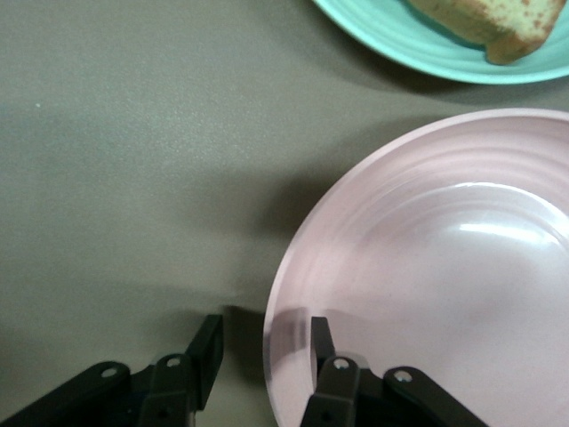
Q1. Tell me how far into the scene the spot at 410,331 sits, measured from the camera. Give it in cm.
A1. around 17.0 cm

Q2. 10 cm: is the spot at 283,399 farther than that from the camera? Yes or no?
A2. yes

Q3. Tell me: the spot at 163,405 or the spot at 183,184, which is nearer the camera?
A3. the spot at 163,405

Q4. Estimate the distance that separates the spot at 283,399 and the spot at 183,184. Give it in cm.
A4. around 10.7 cm

